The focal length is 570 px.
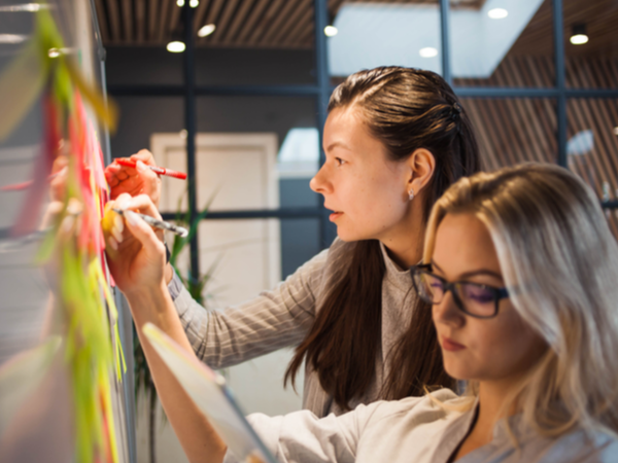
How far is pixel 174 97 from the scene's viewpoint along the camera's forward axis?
2.80 metres

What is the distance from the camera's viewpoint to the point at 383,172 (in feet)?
3.65

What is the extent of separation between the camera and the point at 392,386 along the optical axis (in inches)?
42.6

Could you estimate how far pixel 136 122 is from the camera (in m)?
2.80

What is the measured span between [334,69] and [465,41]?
0.75m

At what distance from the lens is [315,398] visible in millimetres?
1202

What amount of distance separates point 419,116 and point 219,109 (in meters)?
1.94

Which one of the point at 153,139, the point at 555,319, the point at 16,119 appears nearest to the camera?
the point at 16,119

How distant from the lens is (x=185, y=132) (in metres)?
2.81

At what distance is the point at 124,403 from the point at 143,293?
0.22m

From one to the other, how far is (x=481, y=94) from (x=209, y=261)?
166cm

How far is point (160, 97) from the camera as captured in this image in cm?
279

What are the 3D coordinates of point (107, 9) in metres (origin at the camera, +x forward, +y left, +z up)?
(2.80, 0.98, 1.08)

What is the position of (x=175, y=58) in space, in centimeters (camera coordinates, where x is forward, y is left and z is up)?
(284, 66, 86)

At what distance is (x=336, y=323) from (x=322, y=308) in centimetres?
5

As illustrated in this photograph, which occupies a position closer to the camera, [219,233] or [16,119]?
[16,119]

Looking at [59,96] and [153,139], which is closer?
[59,96]

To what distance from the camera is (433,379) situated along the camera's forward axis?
1.06m

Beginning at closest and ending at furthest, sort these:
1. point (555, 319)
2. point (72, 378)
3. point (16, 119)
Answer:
point (16, 119) < point (72, 378) < point (555, 319)

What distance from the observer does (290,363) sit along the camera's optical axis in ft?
4.28

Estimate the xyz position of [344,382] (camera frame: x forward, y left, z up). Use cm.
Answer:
(116, -7, -31)

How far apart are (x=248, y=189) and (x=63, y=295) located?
246 centimetres

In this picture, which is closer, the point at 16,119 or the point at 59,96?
the point at 16,119
